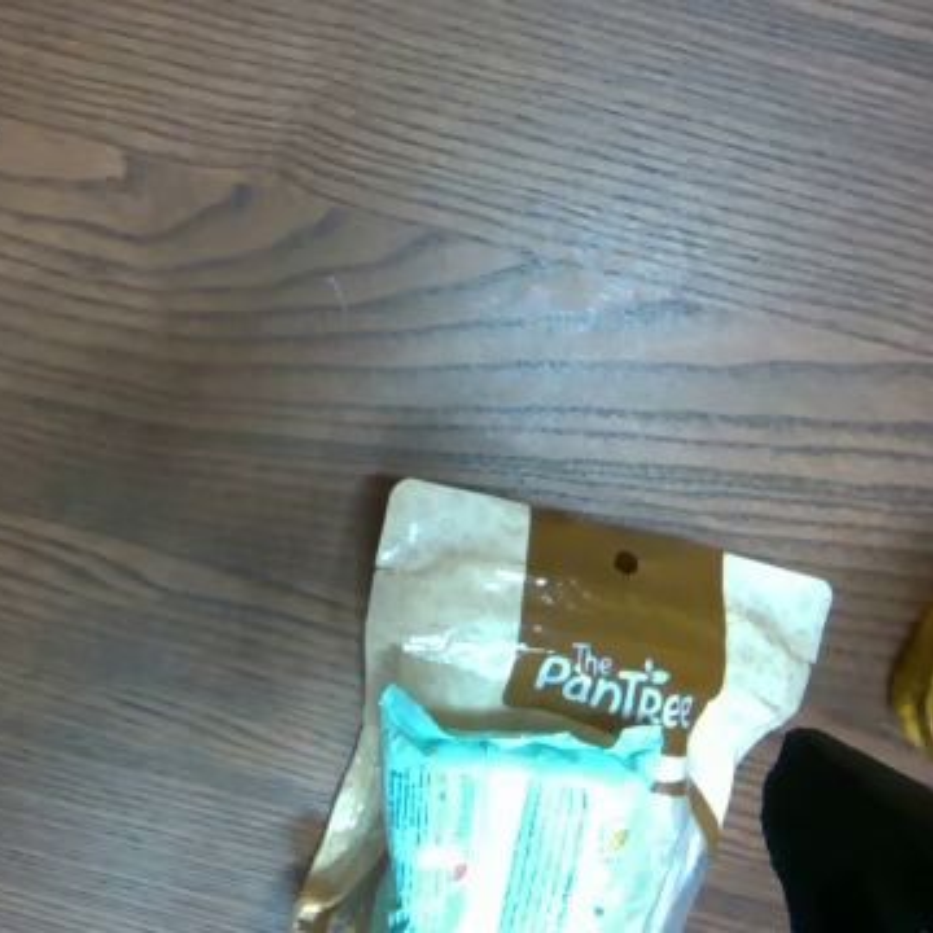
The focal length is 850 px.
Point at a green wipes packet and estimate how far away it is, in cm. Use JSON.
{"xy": [519, 812], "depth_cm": 23.0}
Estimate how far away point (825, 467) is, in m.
0.272
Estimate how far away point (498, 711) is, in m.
0.245
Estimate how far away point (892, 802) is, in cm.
7.5
